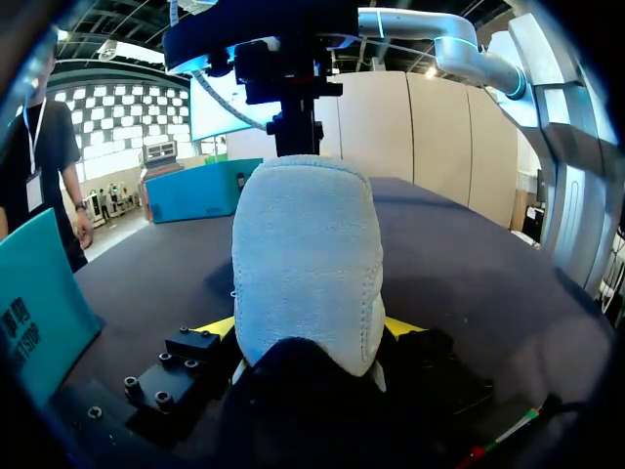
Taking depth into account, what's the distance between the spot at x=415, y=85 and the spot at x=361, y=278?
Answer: 253.3 cm
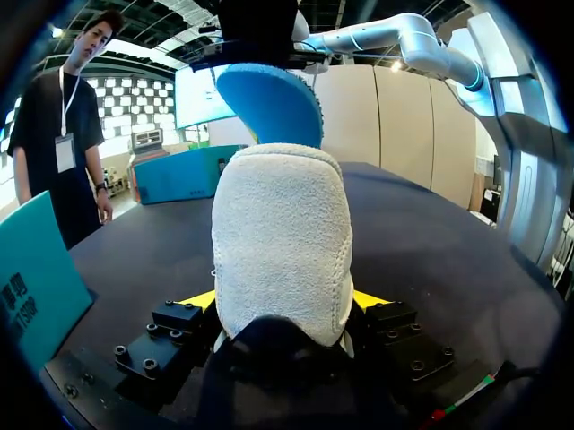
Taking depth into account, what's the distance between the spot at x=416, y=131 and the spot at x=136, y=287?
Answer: 267.6 cm
